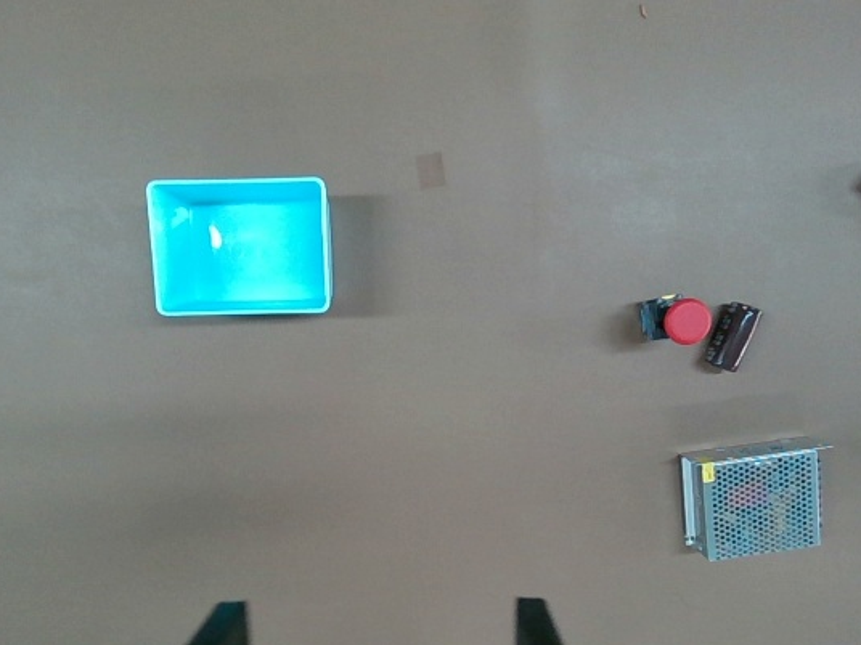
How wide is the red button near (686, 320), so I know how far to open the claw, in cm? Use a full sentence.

The estimated width of the red button near (686, 320) is 4.1 centimetres.

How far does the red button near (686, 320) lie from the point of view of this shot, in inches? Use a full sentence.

From the lens, the red button near (686, 320) is about 20.2 inches away.

